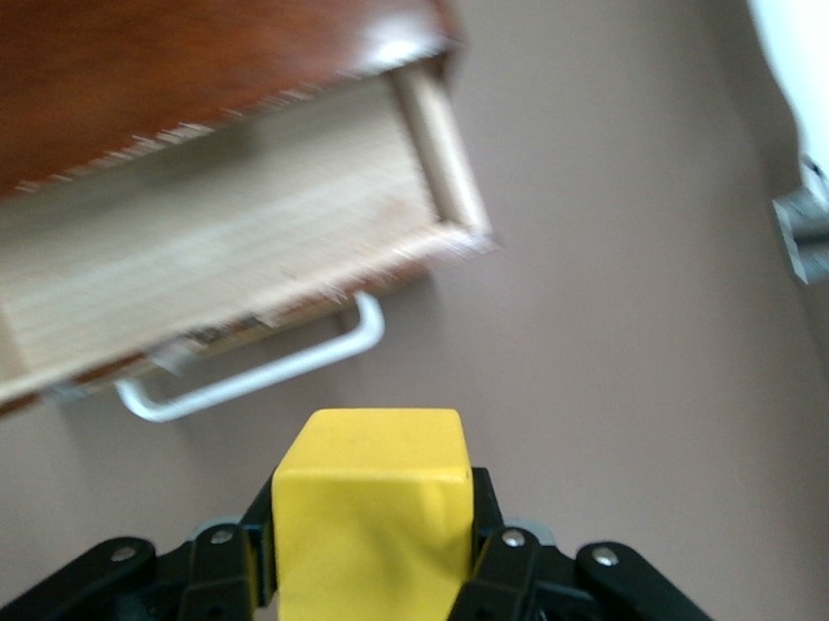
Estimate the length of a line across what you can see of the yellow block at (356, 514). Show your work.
Real size ≈ 5.1 cm
Opposite edges: (273, 514), (472, 514)
Size in pixels = 472 - 273 = 199 px
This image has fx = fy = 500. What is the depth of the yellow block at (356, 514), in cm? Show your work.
Depth = focal length * real size / size in pixels = 500 * 5.1 / 199 = 12.8 cm
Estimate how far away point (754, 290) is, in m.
0.499
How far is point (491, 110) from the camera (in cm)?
47.3
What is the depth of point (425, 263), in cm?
31.1
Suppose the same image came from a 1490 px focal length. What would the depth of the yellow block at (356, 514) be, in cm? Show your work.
Depth = focal length * real size / size in pixels = 1490 * 5.1 / 199 = 38.2 cm
